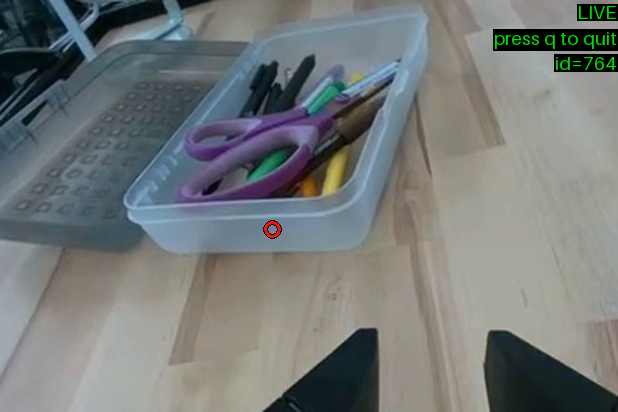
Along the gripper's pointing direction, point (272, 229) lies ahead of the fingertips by 153 mm.
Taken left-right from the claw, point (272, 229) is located 65 mm left.
